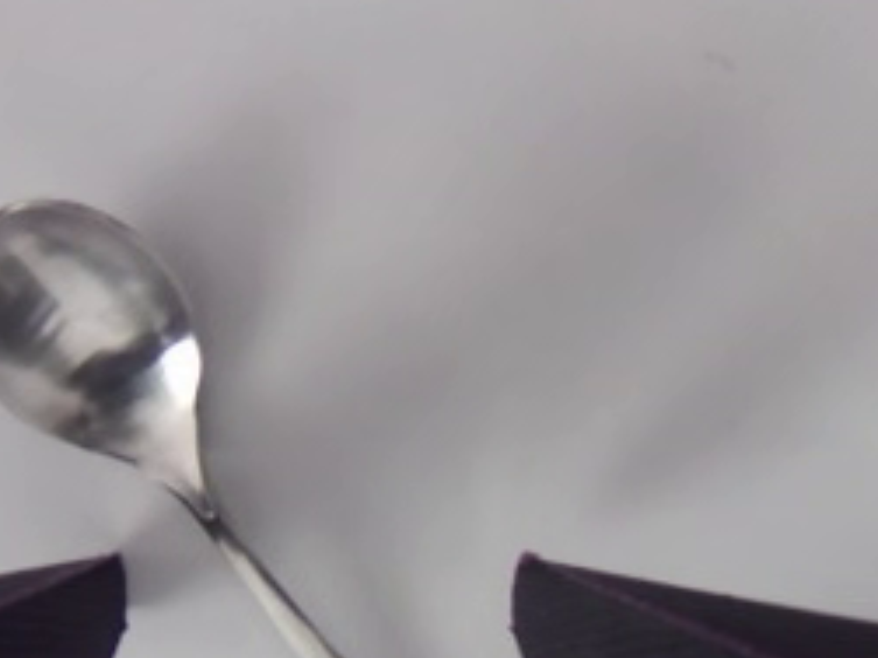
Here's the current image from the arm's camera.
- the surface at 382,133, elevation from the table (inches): 0.0
